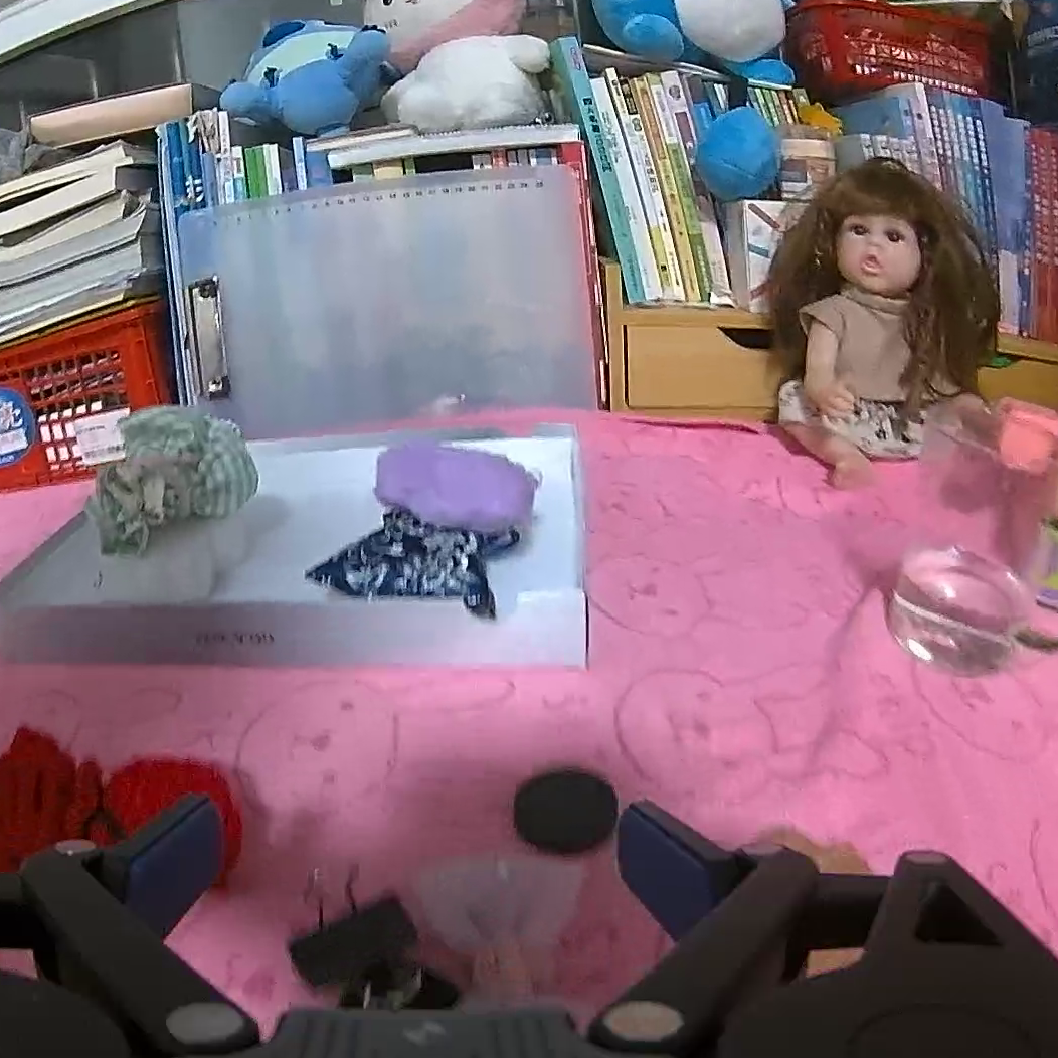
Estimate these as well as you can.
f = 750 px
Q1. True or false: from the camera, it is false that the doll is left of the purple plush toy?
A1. true

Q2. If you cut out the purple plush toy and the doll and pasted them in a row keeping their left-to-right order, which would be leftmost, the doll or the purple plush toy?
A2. the purple plush toy

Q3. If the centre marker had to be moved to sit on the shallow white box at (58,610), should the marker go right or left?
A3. left

